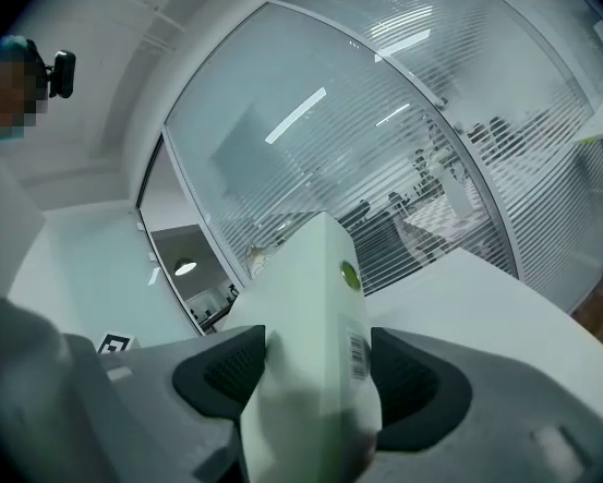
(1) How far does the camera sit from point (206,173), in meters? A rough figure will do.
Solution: Estimated at 0.75 m.
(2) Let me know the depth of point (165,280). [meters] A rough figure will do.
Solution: The camera is 1.22 m from point (165,280).
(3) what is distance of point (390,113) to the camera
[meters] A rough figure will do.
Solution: It's about 0.40 m away.
